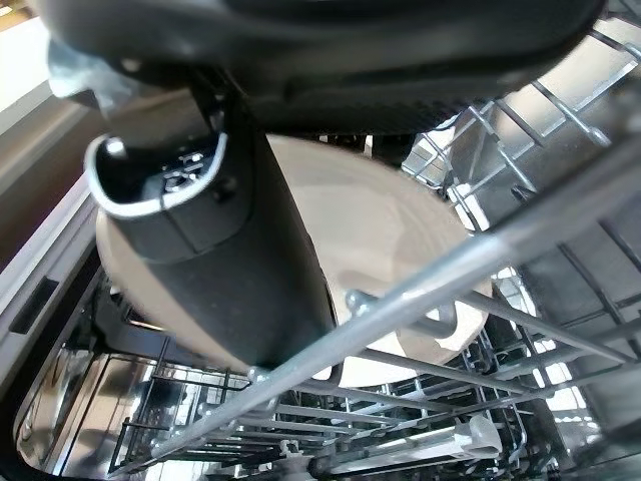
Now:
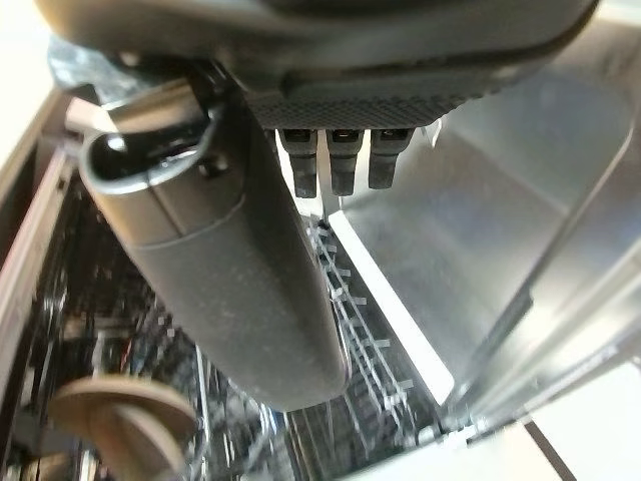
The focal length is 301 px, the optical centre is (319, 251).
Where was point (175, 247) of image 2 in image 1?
on the gripper
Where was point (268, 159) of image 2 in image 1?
on the gripper
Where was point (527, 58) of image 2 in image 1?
on the gripper
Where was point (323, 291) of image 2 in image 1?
moved
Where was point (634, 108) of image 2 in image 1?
out of view
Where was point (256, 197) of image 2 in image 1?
on the gripper
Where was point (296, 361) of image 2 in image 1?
moved
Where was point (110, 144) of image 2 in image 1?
on the gripper
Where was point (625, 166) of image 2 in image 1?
out of view
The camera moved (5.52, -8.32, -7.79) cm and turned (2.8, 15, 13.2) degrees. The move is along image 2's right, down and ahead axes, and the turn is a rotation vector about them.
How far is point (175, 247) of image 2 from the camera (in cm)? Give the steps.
In image 1: it moves with the camera, so can't triangulate
Depth by eye ≈ 5.5 cm
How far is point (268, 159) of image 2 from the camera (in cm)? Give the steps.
In image 1: it moves with the camera, so can't triangulate
Depth by eye ≈ 6.1 cm
